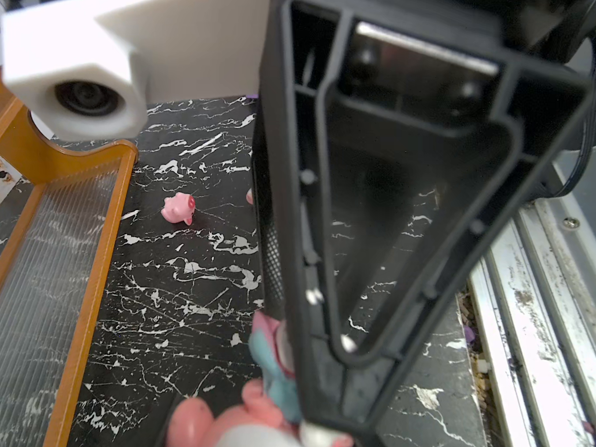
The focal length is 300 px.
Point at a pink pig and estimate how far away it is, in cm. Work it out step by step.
Pixel: (179, 207)
Endpoints: (175, 223), (181, 192)
Apparent size = sqrt((181 - 175)^2 + (223 - 192)^2) = 32 px
True size ≈ 3.7 cm
Distance from the camera = focal length * true size / apparent size = 300 * 3.7 / 32 = 34.7 cm
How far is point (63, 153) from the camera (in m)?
0.453
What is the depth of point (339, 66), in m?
0.051
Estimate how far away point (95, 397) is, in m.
0.282
